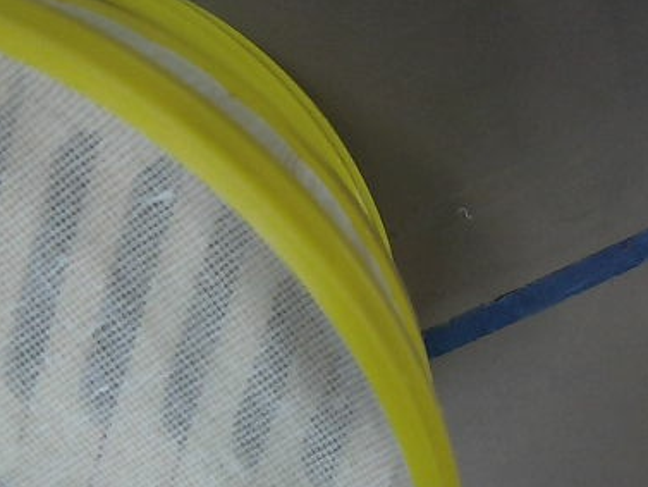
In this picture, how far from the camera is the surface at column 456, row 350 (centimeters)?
25.8cm
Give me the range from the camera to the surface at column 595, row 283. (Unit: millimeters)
251mm
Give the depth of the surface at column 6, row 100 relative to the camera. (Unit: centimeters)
14.2cm
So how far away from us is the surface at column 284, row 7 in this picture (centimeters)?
23.8cm
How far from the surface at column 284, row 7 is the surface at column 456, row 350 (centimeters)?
11.9cm
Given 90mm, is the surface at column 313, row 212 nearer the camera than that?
no
